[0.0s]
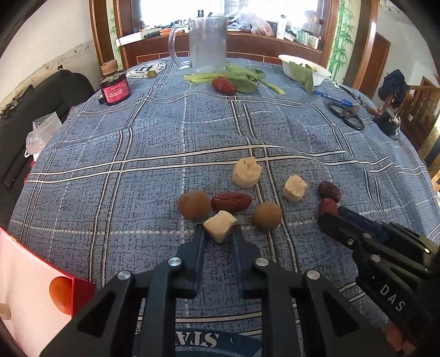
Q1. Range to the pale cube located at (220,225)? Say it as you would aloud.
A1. Eleven centimetres.

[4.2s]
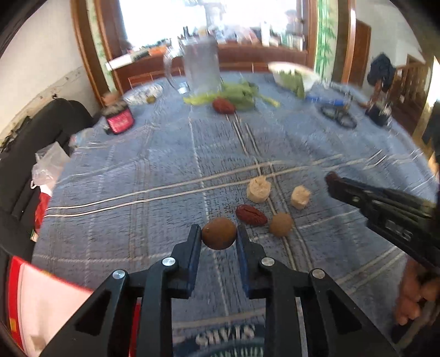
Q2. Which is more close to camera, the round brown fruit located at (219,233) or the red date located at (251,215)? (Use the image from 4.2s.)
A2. The round brown fruit.

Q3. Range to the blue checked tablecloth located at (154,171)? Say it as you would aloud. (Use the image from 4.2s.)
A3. Twenty-two centimetres.

